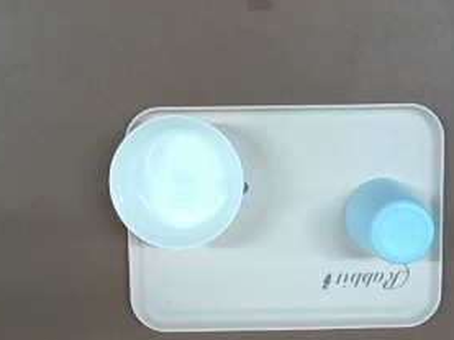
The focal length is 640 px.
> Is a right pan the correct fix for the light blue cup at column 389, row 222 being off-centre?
Yes.
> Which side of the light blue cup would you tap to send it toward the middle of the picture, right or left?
Right.
